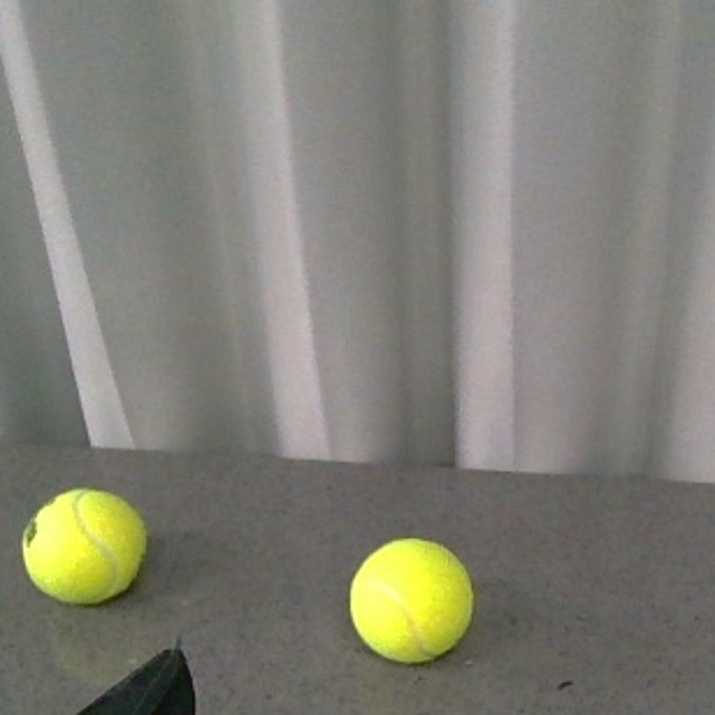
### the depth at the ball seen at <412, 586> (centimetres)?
approx. 49.6 cm

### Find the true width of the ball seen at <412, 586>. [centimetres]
approx. 6.6 cm

